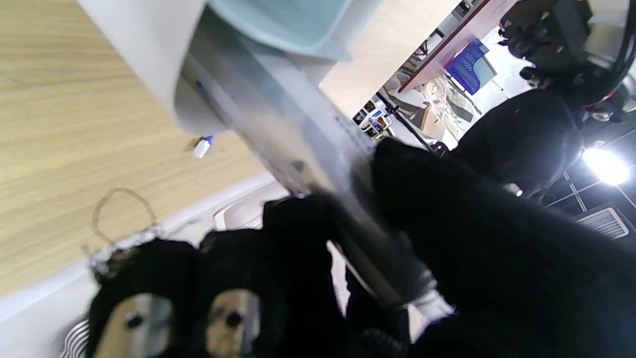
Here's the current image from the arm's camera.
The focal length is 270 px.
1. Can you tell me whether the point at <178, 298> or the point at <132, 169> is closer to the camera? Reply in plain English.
The point at <178, 298>, I think.
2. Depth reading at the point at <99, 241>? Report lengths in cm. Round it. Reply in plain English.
Close to 39 cm.
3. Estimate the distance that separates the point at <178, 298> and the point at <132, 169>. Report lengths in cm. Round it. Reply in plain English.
About 29 cm apart.
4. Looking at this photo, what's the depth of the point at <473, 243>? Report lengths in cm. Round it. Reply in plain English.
Estimated at 6 cm.
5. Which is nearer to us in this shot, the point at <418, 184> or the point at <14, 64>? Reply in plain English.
That's the point at <418, 184>.
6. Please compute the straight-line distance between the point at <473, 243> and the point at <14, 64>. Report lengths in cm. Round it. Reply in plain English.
About 23 cm apart.
